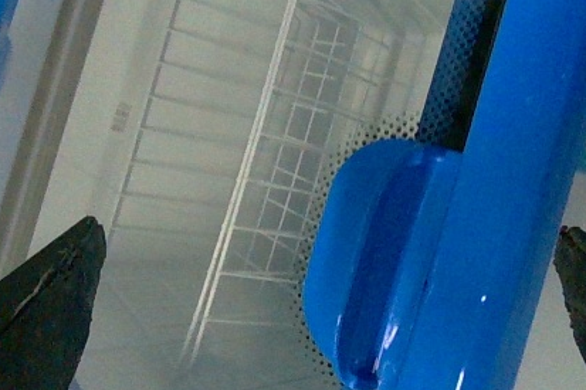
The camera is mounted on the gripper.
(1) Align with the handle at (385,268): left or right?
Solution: Right
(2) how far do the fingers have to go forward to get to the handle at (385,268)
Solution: 4.9 cm
